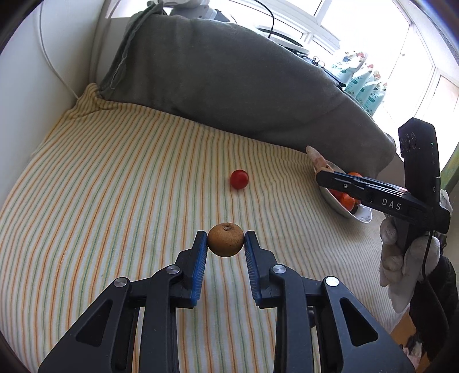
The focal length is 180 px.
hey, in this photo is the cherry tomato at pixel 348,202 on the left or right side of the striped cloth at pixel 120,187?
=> Right
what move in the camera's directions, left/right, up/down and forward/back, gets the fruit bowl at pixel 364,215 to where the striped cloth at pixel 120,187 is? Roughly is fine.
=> 16 in to the left; 2 in up; 5 in back
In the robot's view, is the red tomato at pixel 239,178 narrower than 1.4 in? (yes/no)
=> Yes
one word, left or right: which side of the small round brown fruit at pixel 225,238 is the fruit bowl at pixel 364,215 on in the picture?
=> Right
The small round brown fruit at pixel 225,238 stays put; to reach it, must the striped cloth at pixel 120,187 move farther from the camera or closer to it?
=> Closer
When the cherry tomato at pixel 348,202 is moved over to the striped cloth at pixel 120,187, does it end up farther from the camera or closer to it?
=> Closer
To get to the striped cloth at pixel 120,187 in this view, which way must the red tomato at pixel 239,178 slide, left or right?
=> Left
